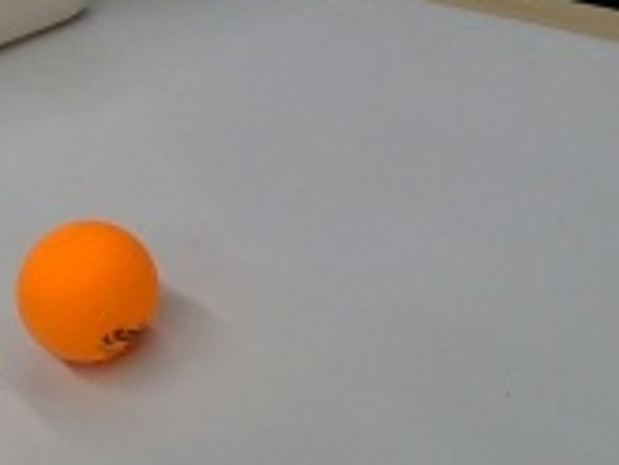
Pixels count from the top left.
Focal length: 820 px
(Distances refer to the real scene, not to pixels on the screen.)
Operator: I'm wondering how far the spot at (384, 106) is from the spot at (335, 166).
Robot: 0.053 m
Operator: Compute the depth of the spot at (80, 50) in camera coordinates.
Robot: 0.430 m
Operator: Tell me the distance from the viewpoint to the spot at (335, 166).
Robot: 0.317 m
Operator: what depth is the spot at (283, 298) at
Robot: 0.257 m
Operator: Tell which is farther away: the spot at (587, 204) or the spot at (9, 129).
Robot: the spot at (9, 129)
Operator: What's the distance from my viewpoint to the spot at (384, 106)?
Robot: 0.354 m
